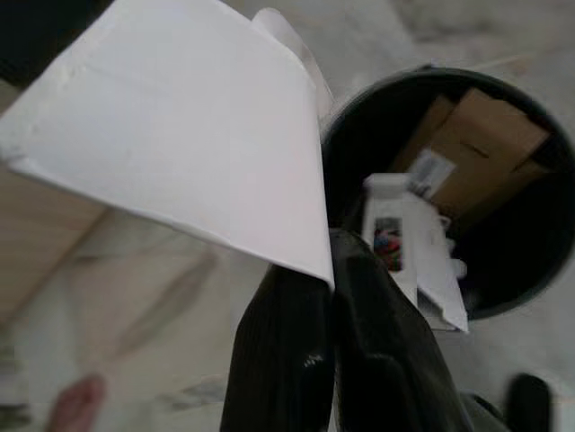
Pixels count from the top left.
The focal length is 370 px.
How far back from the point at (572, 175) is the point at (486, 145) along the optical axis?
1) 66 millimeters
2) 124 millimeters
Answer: 1) 66 millimeters
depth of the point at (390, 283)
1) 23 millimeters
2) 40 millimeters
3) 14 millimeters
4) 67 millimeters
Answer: 4) 67 millimeters
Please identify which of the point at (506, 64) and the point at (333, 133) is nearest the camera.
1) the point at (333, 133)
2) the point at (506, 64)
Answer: 1) the point at (333, 133)
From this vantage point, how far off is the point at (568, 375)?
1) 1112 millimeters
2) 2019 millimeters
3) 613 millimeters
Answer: 3) 613 millimeters
